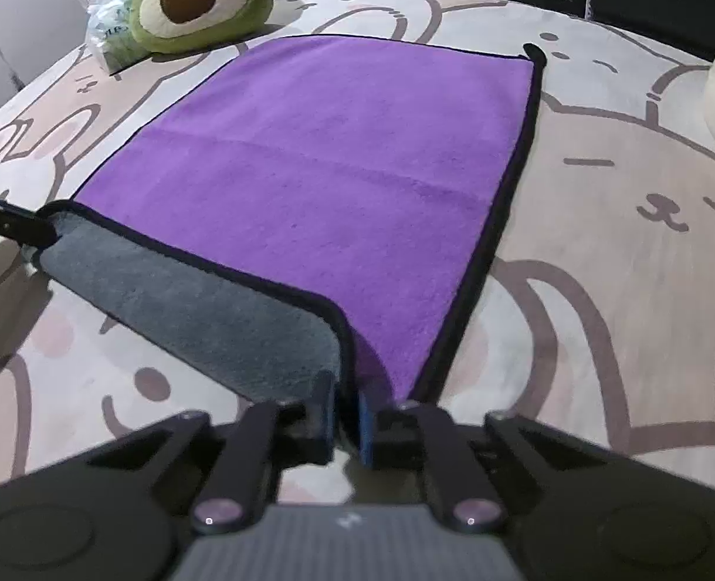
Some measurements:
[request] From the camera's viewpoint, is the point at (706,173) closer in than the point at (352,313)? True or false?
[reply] false
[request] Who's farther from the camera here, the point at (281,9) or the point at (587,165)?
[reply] the point at (281,9)
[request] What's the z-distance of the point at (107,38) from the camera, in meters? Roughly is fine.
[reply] 0.39 metres
